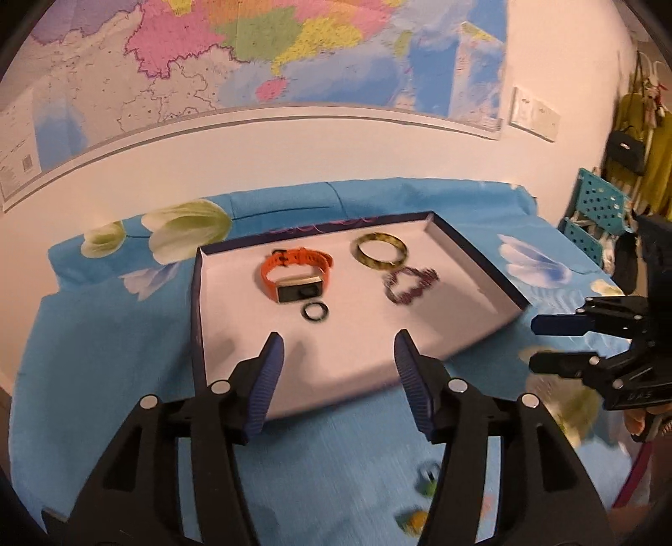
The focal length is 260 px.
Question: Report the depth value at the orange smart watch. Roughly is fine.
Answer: The orange smart watch sits about 22 cm away.

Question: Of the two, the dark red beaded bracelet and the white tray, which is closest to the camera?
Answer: The white tray sits closer.

